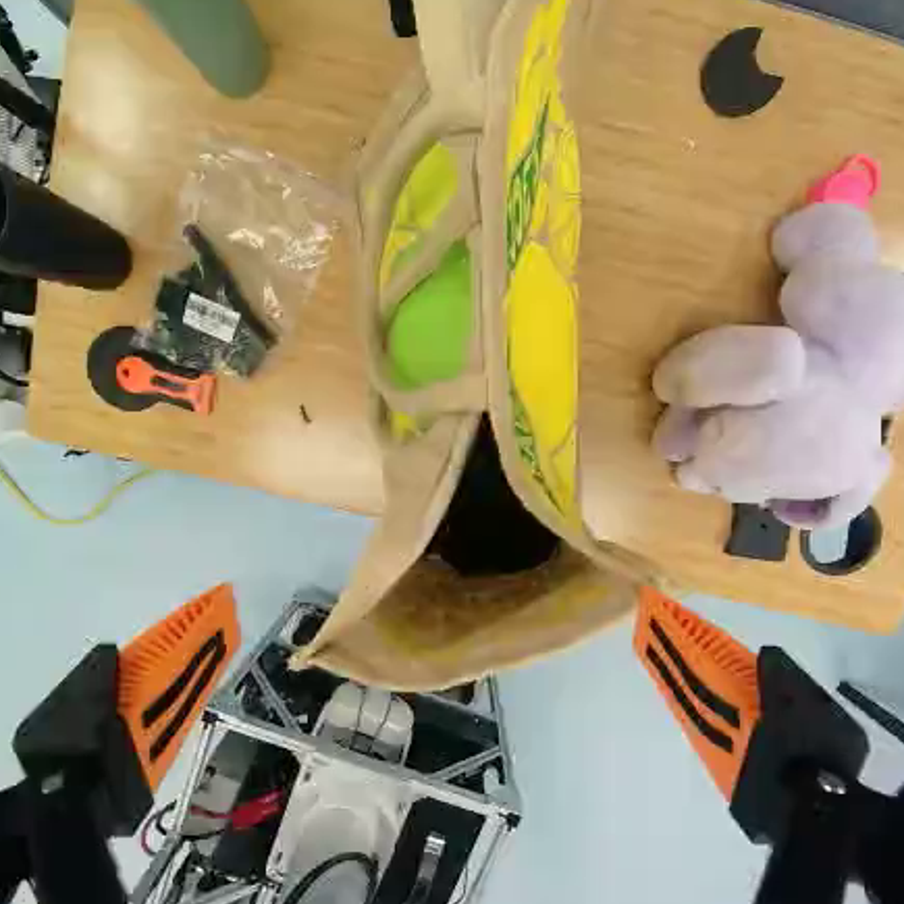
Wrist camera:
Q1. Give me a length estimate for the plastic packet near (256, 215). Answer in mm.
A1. 233 millimeters.

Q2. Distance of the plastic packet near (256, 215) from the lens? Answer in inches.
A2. 20.6 inches.

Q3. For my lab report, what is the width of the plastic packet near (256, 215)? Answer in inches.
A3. 5.8 inches.

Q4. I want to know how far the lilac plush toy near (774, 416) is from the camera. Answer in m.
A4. 0.392 meters.

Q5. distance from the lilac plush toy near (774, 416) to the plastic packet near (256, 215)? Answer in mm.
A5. 527 millimeters.

